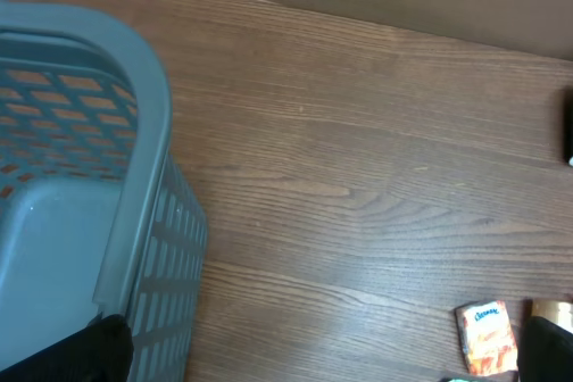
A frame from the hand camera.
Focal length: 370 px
| end effector tip to the grey plastic basket seen at column 82, row 225 distance | 16.9 inches |
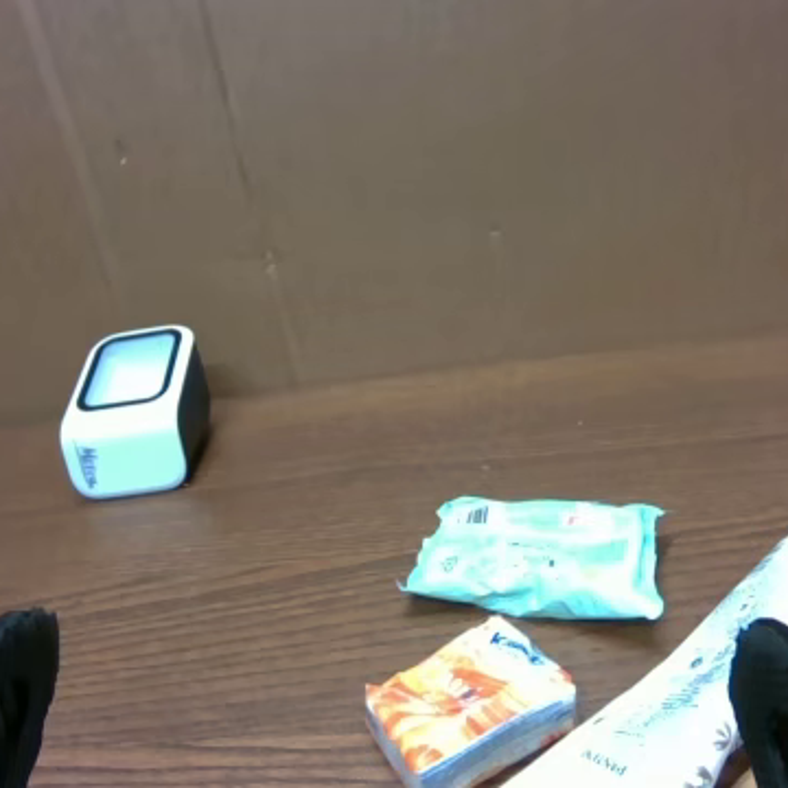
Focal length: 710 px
| end effector tip to the teal packet seen at column 535, row 559 distance | 10.6 inches |
